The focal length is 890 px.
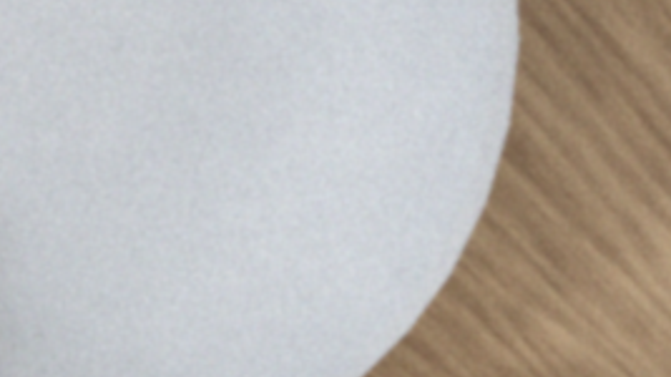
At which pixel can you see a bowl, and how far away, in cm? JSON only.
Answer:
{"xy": [16, 109], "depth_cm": 14.7}

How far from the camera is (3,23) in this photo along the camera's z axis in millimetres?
142

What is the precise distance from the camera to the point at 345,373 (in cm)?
13.6

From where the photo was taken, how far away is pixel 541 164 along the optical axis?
165mm

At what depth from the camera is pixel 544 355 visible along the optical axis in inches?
7.11

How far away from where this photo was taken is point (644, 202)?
170 millimetres
